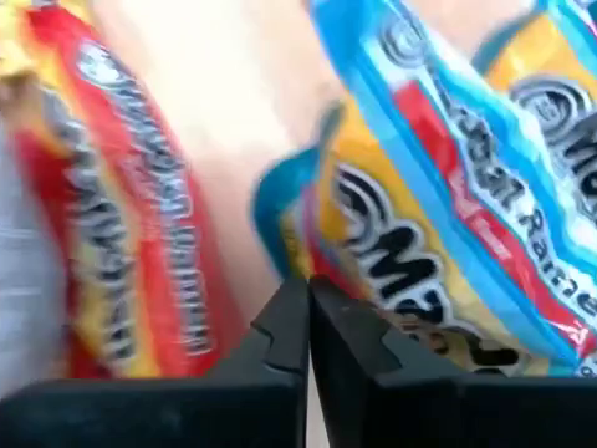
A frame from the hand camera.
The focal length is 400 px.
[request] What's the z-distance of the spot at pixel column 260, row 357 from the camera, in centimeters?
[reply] 6.3 centimeters
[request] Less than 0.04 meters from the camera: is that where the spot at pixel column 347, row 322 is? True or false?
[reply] false
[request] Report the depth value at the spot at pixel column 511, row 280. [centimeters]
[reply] 9.1 centimeters
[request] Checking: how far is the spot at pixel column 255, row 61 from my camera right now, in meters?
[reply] 0.229 meters
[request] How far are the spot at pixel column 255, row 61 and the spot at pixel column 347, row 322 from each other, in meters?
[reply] 0.191 meters
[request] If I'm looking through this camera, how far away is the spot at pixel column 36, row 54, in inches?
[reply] 4.7 inches
